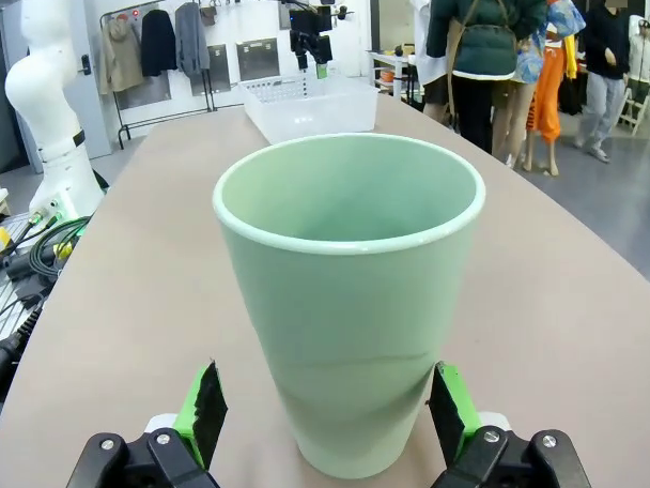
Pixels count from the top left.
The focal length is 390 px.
* **the cup near (347, 295) to the surface at (124, 117) straight line:** 422 centimetres
* **the cup near (347, 295) distance to camera:** 9 centimetres
* **depth to the surface at (544, 145):** 289 centimetres
